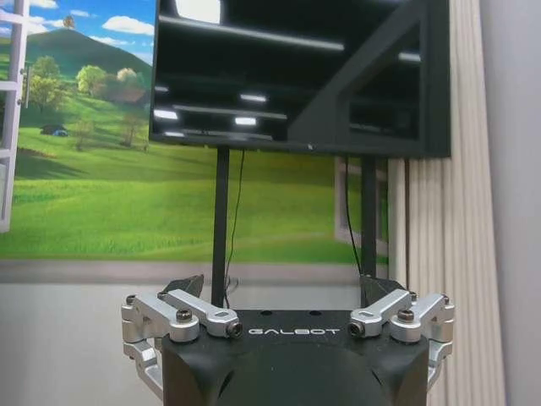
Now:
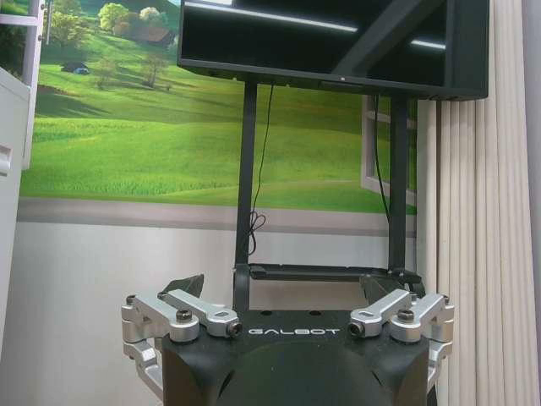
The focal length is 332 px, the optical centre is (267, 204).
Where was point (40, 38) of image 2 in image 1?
[19, 102]
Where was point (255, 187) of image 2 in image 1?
[230, 243]
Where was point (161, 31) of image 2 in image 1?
[138, 92]
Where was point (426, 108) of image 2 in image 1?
[395, 166]
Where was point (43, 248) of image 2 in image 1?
[23, 308]
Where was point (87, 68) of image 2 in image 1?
[66, 130]
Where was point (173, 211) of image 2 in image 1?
[151, 269]
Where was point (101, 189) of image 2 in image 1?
[80, 248]
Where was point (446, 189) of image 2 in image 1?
[414, 245]
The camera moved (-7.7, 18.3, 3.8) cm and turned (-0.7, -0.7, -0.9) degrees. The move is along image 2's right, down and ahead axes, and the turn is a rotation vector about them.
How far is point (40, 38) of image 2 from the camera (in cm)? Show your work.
Match in image 1: (19, 102)
Lens distortion: small
Corrected for the turn = (19, 102) rotated by (0.7, 0.7, 0.9) degrees = (26, 95)
Parallax in y = 95 - 38 = 57 px
Pixels from centre = 95 - 204 = -109 px
Depth = (focal length · move down - pixels from centre · move ahead) / parallax = (332 · 18.3 - (-109) · 3.8) / 57 = (6075.6 - (-414.2)) / 57 = 6489.8 / 57 = 113.9 cm
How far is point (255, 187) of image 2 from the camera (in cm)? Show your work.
Match in image 1: (230, 243)
Lens distortion: small
Corrected for the turn = (230, 243) rotated by (0.7, 0.7, 0.9) degrees = (234, 238)
Parallax in y = 238 - 187 = 51 px
Pixels from centre = 238 - 204 = 34 px
Depth = (focal length · move down - pixels from centre · move ahead) / parallax = (332 · 18.3 - 34 · 3.8) / 51 = (6075.6 - 129.2) / 51 = 5946.4 / 51 = 116.6 cm
